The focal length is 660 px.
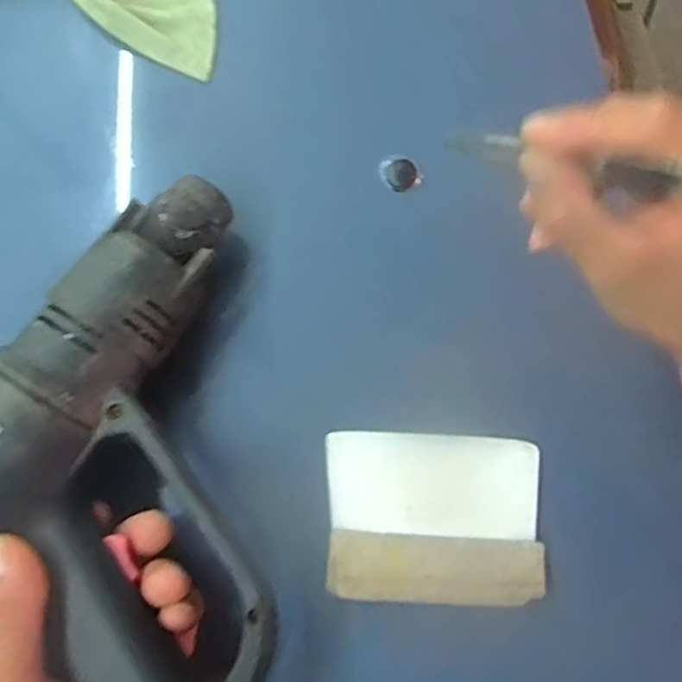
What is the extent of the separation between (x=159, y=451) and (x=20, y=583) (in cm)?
6.9

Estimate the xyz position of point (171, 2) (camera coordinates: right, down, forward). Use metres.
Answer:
(-0.104, -0.207, 0.402)

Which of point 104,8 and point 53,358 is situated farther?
point 104,8

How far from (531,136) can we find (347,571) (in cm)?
20.2

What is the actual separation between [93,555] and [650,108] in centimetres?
27.6

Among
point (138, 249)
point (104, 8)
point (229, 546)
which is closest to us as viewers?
point (229, 546)

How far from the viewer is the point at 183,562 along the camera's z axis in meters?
0.282

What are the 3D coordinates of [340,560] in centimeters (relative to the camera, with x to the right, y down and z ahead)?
(0.0, 9.9, 29.8)

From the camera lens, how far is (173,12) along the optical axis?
0.399 meters

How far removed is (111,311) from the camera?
28.2 cm

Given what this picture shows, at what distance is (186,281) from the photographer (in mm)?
305

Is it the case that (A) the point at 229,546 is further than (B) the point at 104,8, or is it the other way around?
(B) the point at 104,8

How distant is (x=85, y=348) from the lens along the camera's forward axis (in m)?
0.282

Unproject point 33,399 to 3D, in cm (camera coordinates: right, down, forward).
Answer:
(-12.4, 2.3, 26.4)

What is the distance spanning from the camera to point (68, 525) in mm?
264

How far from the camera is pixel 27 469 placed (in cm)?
26.1

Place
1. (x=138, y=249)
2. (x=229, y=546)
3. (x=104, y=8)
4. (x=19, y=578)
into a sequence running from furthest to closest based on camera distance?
(x=104, y=8), (x=138, y=249), (x=229, y=546), (x=19, y=578)

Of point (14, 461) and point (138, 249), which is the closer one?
point (14, 461)

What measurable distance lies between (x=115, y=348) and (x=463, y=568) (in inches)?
7.27

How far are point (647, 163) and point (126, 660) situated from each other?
0.269m

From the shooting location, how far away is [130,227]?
0.303 meters

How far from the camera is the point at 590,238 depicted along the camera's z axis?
0.884 ft

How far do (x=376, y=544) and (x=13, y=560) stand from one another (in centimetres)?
14.9
